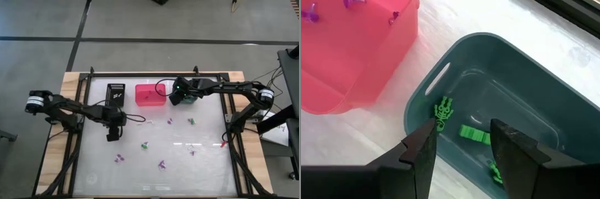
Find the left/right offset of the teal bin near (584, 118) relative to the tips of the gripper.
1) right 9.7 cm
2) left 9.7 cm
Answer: 1
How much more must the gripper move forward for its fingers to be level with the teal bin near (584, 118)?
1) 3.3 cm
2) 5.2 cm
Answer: 1
